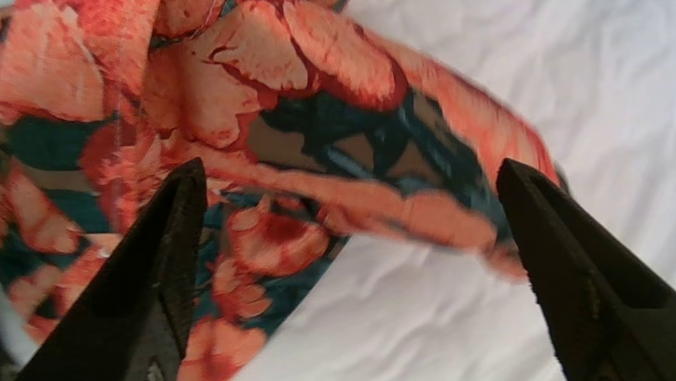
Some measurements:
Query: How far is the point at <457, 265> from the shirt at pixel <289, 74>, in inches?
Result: 14.3 inches
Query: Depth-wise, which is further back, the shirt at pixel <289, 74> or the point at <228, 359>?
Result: the point at <228, 359>
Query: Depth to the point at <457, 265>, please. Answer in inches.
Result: 18.2 inches
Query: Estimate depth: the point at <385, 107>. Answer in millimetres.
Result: 152 millimetres
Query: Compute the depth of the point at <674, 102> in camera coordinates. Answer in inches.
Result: 20.2 inches
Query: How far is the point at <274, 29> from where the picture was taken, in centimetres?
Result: 13.8 centimetres
